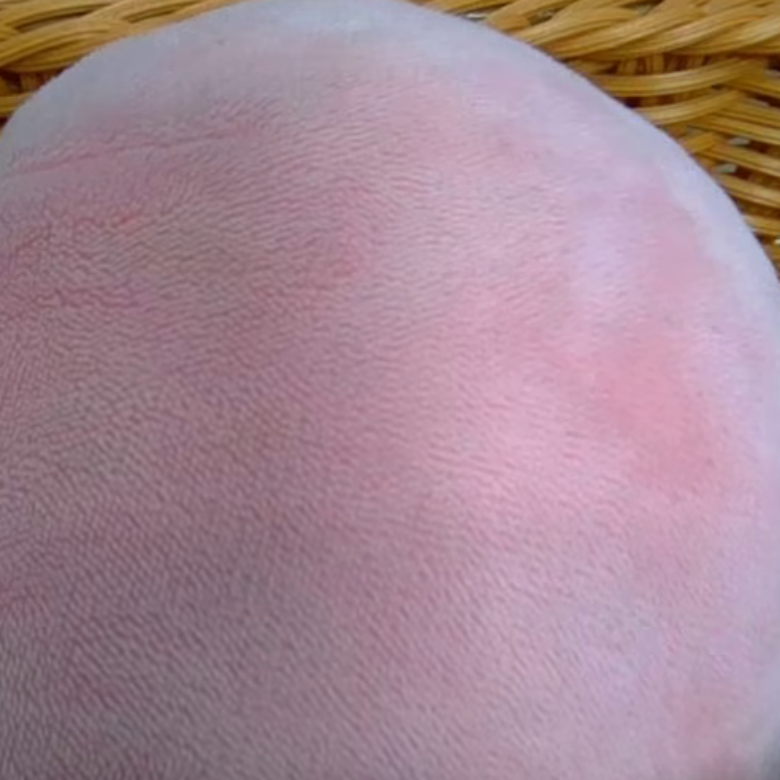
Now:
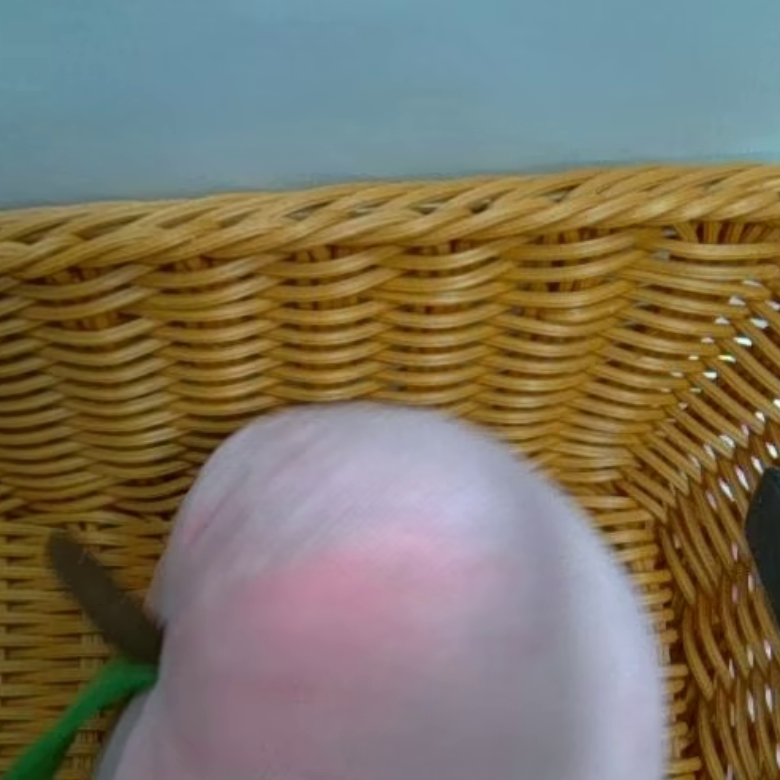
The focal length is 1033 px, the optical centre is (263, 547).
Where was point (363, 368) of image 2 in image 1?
hidden
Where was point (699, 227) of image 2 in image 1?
out of view
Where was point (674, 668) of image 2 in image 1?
hidden
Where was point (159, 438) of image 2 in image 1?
hidden
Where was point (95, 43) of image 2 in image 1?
out of view
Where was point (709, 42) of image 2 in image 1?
out of view
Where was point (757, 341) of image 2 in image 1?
out of view
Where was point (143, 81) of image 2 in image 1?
out of view
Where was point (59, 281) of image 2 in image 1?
out of view
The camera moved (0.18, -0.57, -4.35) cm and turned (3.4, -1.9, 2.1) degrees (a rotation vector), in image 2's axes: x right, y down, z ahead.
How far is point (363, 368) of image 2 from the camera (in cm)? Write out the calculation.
Match in image 1: hidden, so can't triangulate
Depth ≈ 22.7 cm
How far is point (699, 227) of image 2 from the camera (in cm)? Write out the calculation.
Match in image 1: out of view, so can't triangulate
Depth ≈ 20.3 cm
